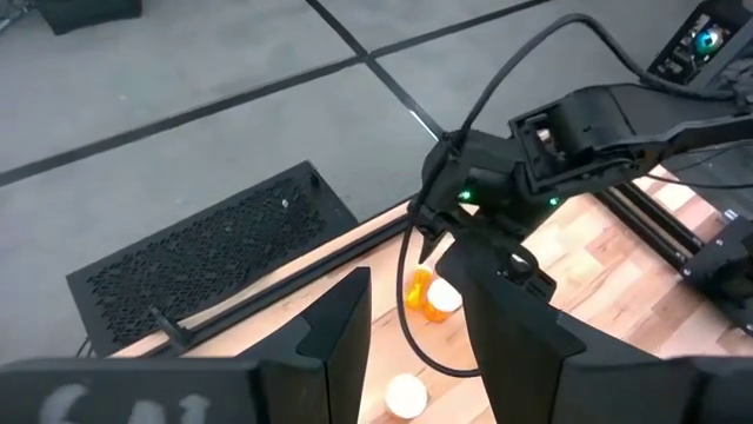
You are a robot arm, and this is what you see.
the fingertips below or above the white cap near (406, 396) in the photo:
Above.
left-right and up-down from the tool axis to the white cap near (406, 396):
1.9 cm to the right, then 28.1 cm down.
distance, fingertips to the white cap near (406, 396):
36.8 cm.
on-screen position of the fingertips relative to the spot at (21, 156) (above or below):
Below.
